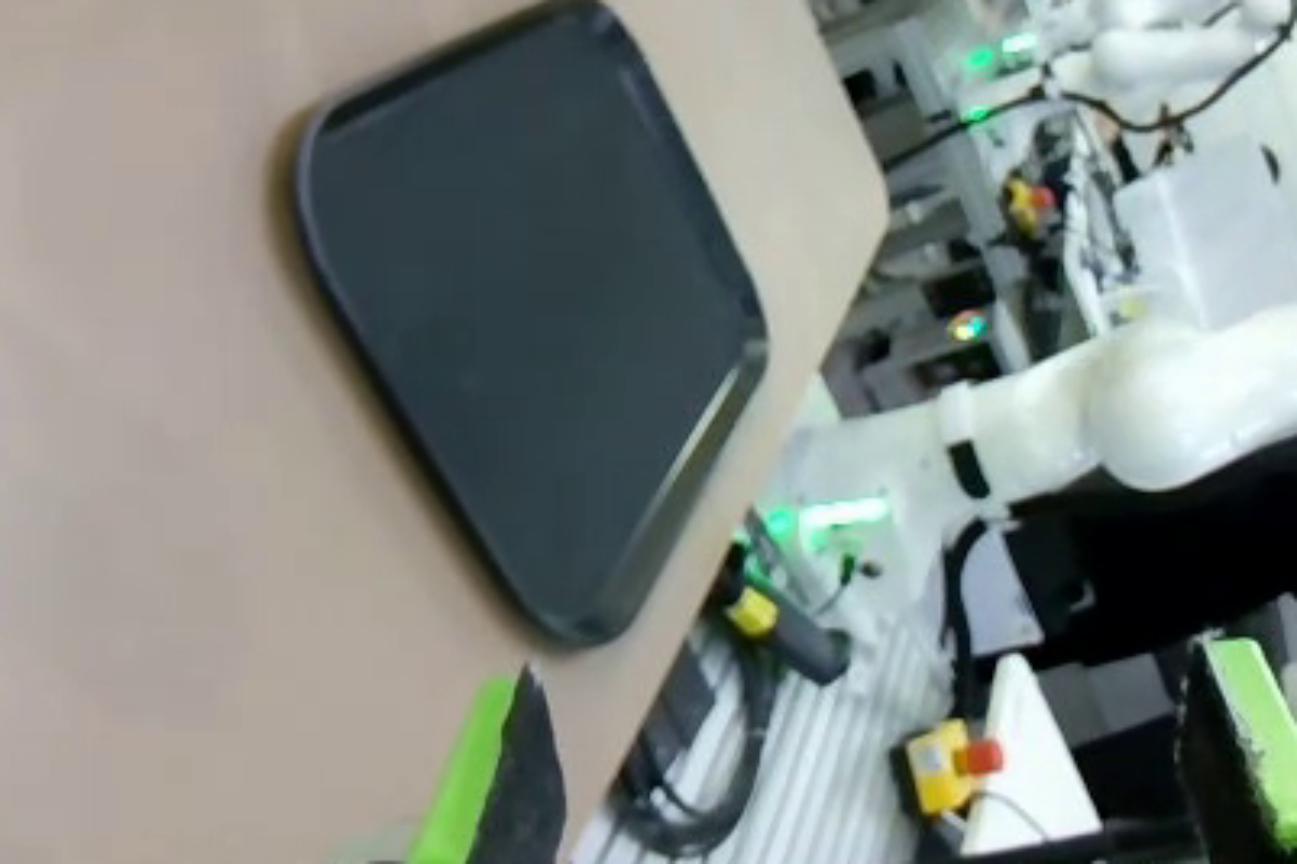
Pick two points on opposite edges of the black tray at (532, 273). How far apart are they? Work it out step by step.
Physical size ≈ 26.5 cm
Edges: (424, 58), (670, 550)
Size in pixels = sqrt((670 - 424)^2 + (550 - 58)^2) = 550 px
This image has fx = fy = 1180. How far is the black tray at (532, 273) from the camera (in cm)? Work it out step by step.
Distance from the camera = focal length * physical size / size in pixels = 1180 * 26.5 / 550 = 56.9 cm
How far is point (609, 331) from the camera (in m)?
0.610
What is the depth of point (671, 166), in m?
0.728
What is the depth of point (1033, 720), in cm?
125.9
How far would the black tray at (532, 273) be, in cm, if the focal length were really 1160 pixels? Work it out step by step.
Distance from the camera = focal length * physical size / size in pixels = 1160 * 26.5 / 550 = 55.9 cm
